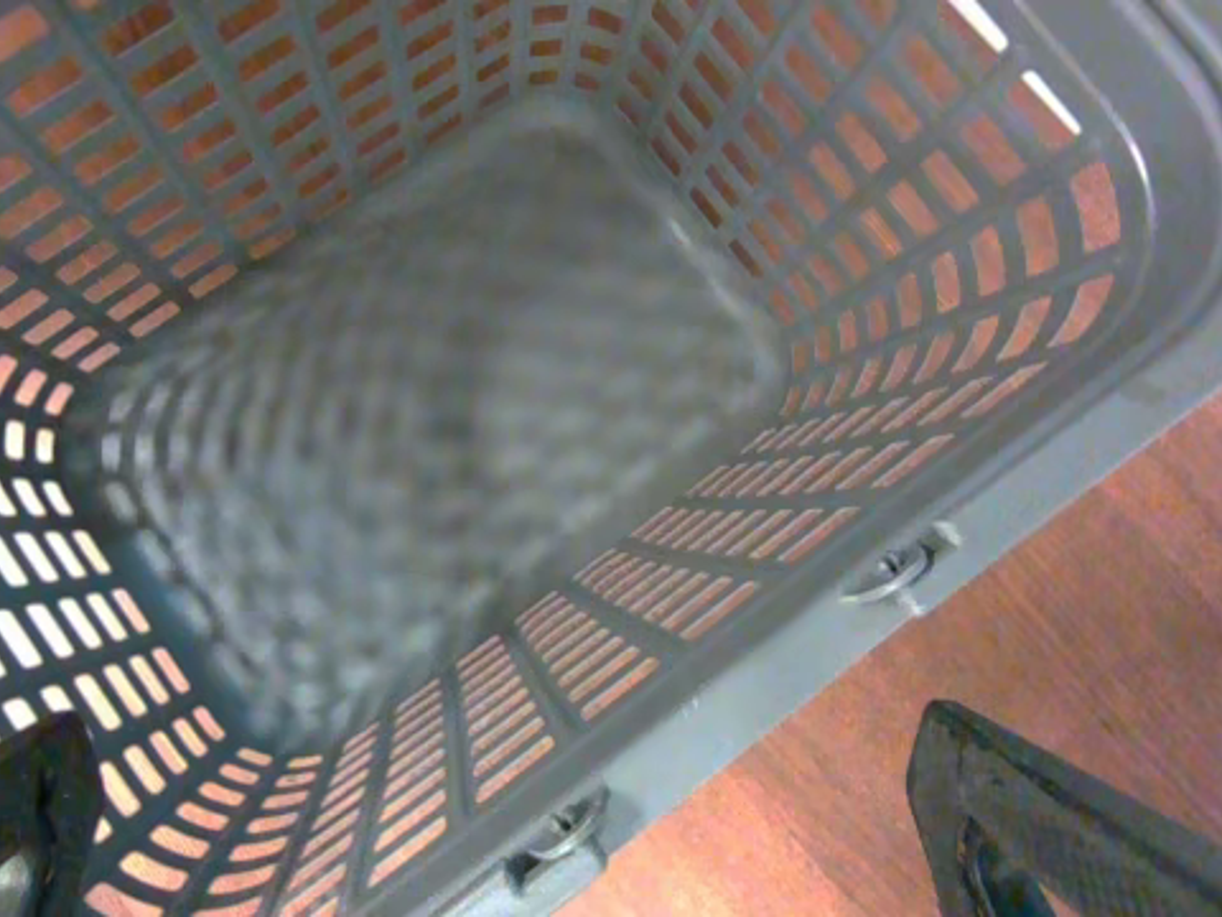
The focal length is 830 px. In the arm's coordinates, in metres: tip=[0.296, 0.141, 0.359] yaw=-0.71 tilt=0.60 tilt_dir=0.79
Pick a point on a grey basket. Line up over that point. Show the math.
Grey basket: pixel (1121, 230)
Going straight down, the gripper lands at: (476, 617)
Gap right in the image ≈ 0.187 m
Gap up in the image ≈ 0.125 m
Image right, in the arm's axes = (cos(yaw), sin(yaw)) = (cos(-0.71), sin(-0.71)) = (0.758, -0.652)
Image up, in the arm's axes = (-sin(yaw), cos(yaw)) = (0.652, 0.758)
Move = gap right * image right + gap up * image up = 0.187 * (0.758, -0.652) + 0.125 * (0.652, 0.758) = (0.223, -0.027) m
Target = tip + move = (0.296, 0.141) + (0.223, -0.027) = (0.519, 0.114) m
Length of the move = sqrt(0.223^2 + (-0.027)^2) = 0.225 m
Already lined up (within 0.02 m)? 0.225 >= 0.02, so no
